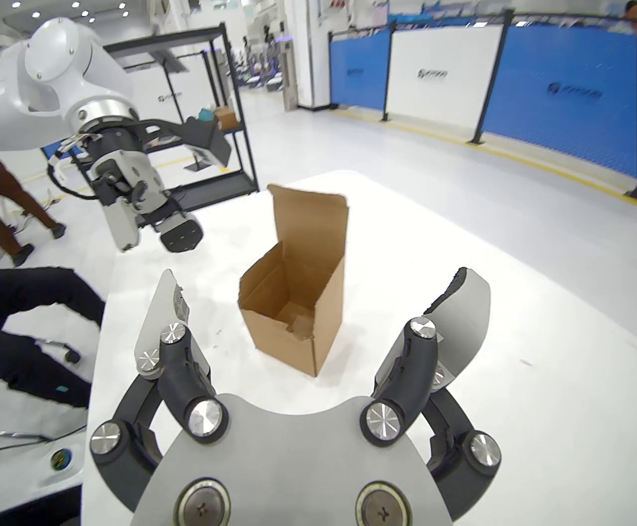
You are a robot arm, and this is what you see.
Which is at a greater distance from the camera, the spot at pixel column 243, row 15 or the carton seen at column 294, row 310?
spot at pixel column 243, row 15

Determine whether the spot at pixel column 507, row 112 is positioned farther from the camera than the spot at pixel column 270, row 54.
nope

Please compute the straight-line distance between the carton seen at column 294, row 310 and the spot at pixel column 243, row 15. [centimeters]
592.7

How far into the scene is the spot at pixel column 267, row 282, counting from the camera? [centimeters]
27.5

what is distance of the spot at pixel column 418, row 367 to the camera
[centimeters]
6.9

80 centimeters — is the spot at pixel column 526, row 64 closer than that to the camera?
nope

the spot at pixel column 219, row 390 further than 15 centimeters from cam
yep

